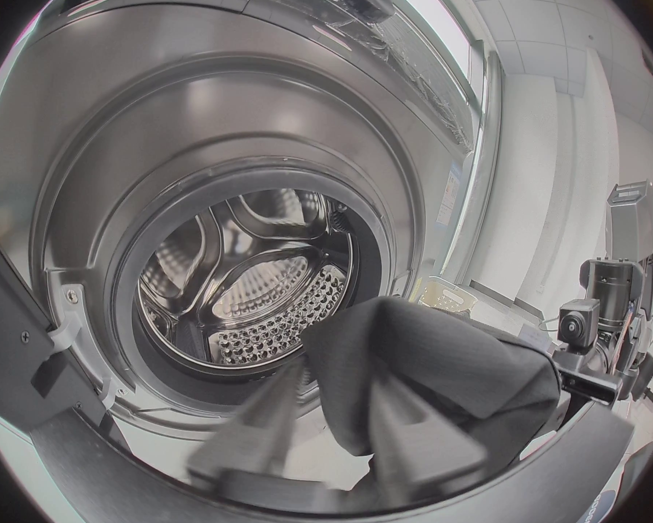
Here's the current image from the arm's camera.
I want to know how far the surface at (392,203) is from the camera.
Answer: 20.8 centimetres
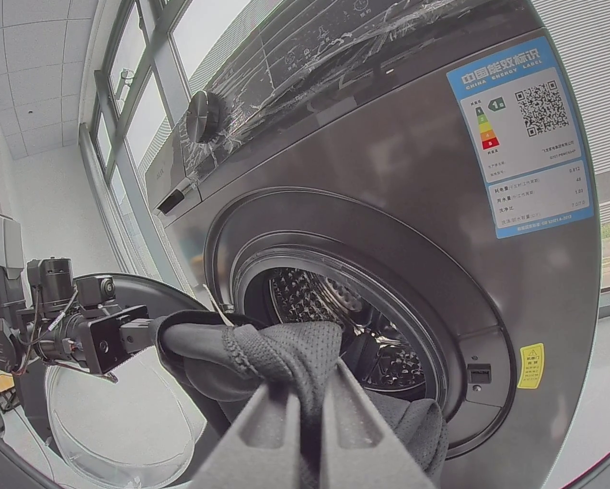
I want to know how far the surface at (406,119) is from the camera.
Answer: 14.2 centimetres
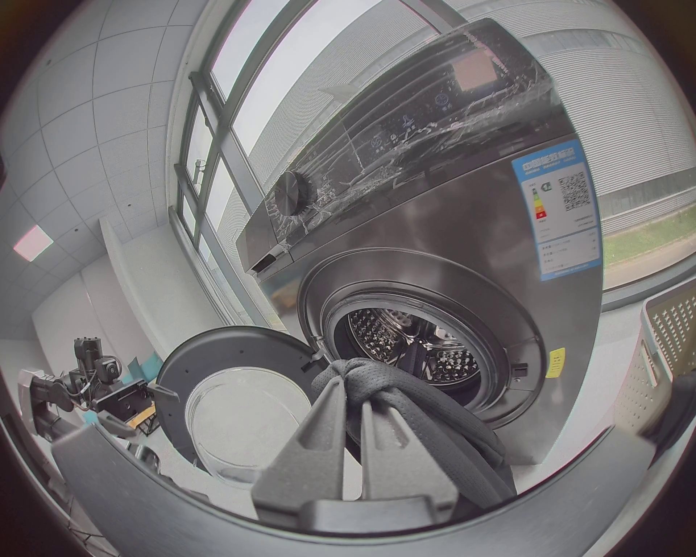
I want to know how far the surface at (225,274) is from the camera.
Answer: 230.7 centimetres
